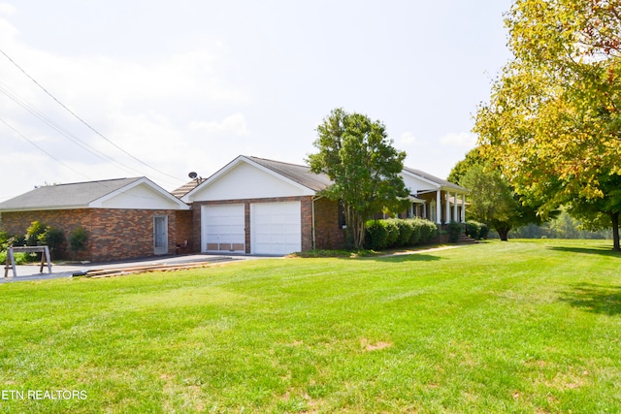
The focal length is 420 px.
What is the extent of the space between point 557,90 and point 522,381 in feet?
25.0

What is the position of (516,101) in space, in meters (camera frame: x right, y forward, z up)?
(4.84, 9.94, 2.48)

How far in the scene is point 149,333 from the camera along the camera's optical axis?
5.59 metres

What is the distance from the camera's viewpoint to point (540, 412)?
3641 millimetres

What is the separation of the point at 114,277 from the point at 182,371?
837 centimetres

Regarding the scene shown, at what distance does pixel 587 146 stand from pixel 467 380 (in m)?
6.57

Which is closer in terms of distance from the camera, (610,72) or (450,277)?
(610,72)

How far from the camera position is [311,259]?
53.9 feet

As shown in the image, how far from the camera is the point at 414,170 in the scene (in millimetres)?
33625

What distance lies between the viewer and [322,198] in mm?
19828

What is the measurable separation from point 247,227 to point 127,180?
19.5ft

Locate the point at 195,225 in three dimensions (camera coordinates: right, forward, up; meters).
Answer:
(-6.19, 22.80, -0.99)

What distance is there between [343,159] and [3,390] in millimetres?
15206

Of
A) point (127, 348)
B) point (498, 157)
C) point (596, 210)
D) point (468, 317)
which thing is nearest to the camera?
point (127, 348)

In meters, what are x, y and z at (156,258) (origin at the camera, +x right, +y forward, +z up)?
(-6.76, 18.61, -2.26)

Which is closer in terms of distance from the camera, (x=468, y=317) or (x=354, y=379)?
(x=354, y=379)

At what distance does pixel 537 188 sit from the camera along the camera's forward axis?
1044 centimetres

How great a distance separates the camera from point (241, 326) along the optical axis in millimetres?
5953

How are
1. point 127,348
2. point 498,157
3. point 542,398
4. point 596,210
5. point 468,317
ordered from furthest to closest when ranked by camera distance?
point 596,210, point 498,157, point 468,317, point 127,348, point 542,398

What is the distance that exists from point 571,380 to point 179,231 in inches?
807

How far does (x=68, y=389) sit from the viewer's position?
3.91 metres

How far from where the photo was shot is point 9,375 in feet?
13.7
